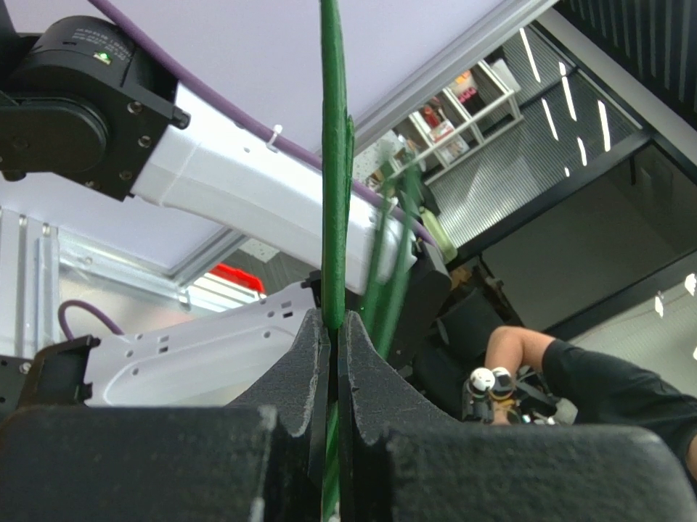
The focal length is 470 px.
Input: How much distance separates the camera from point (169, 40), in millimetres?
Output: around 507 millimetres
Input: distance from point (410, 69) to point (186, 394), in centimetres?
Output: around 50.4 centimetres
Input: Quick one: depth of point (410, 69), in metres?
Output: around 0.645 metres
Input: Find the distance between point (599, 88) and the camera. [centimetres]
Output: around 394.3 centimetres
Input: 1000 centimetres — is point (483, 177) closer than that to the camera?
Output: yes
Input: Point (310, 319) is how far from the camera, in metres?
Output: around 0.133 metres
